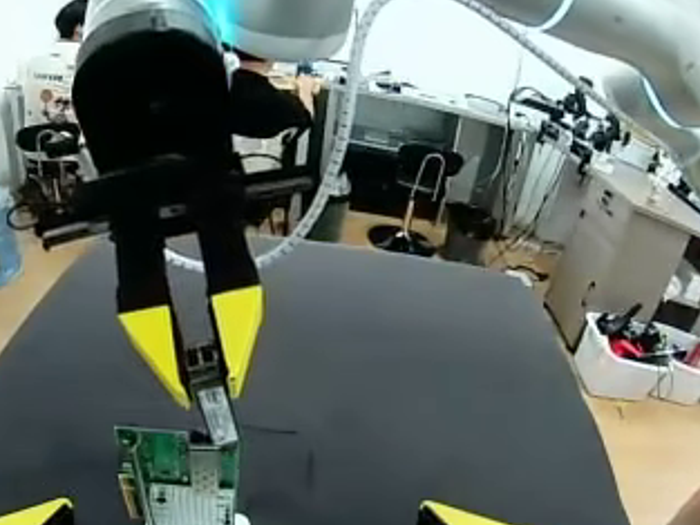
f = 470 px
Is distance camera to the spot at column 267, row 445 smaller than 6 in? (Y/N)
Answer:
N
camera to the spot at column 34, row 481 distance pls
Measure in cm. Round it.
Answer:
29 cm.
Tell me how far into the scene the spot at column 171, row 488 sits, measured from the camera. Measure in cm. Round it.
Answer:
The spot at column 171, row 488 sits about 22 cm away.
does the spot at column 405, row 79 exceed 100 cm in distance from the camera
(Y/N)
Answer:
Y
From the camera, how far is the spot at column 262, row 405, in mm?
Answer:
Maybe 426 mm.
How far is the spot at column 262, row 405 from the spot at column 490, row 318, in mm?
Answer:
Estimated: 352 mm.
